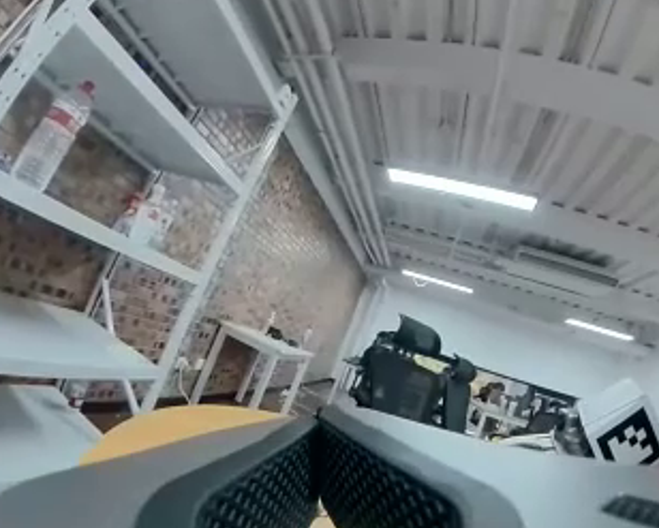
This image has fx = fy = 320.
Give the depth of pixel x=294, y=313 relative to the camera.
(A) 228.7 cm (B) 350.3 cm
(B)

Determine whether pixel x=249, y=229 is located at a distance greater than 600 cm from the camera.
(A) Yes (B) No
(B)

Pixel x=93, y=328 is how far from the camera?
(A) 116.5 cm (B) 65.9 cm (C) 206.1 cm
(A)

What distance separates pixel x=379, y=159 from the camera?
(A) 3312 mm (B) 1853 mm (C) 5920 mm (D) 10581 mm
(A)

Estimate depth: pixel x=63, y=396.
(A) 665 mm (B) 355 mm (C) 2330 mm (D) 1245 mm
(D)

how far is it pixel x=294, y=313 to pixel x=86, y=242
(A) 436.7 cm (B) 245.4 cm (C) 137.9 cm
(B)

